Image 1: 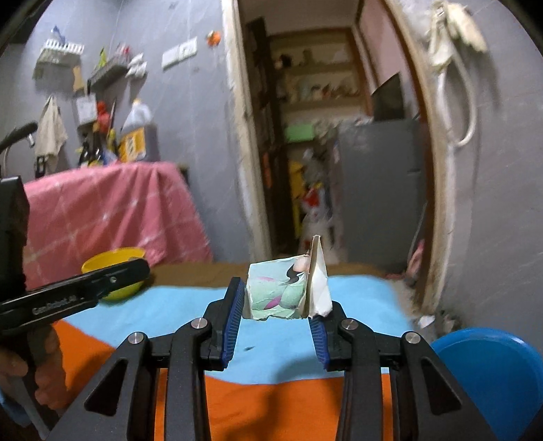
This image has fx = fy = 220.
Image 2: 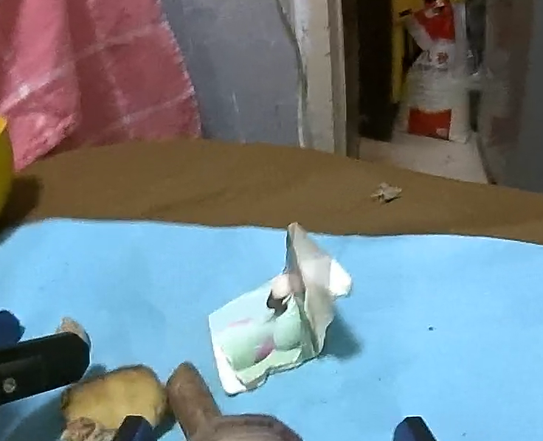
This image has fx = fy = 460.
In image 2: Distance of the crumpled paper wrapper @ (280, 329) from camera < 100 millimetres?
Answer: No.
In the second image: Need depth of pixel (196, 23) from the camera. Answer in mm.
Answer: Approximately 613 millimetres.
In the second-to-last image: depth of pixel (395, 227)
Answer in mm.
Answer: Approximately 998 millimetres.
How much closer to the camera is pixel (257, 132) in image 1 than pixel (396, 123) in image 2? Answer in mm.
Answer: 744 millimetres.
